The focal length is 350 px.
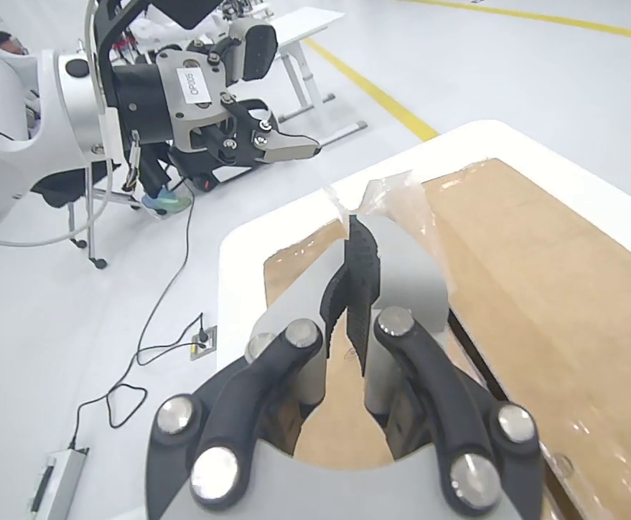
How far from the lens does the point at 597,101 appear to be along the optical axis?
1.445 m

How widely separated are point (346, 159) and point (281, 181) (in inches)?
15.71

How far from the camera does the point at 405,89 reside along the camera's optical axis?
2247 millimetres

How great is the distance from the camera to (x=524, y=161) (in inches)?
20.01

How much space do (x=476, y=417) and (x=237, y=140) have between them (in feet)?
0.843

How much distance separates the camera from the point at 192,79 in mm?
264

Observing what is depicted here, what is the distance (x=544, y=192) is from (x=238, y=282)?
1.524 feet

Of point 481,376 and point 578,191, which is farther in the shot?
point 578,191

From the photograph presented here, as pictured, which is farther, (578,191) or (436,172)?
(436,172)

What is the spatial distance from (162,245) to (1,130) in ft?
6.265

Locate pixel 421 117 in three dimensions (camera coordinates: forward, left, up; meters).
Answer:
(1.924, -0.595, 0.823)

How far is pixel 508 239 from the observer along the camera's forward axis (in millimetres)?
227

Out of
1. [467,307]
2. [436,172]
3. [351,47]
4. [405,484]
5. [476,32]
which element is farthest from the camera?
[351,47]

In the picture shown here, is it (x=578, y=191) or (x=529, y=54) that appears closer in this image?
(x=578, y=191)

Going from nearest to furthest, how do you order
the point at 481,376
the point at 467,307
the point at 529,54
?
the point at 481,376 < the point at 467,307 < the point at 529,54

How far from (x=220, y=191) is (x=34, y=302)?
122.3 centimetres

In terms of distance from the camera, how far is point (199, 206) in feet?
7.145

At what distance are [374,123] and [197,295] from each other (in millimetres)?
1414

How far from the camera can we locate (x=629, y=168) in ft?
3.734

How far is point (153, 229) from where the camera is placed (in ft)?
7.123

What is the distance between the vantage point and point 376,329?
8.6 cm

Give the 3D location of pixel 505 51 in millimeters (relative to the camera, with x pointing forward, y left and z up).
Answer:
(2118, -1264, 1418)

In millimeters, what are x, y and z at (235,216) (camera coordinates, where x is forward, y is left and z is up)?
(1937, 458, 230)
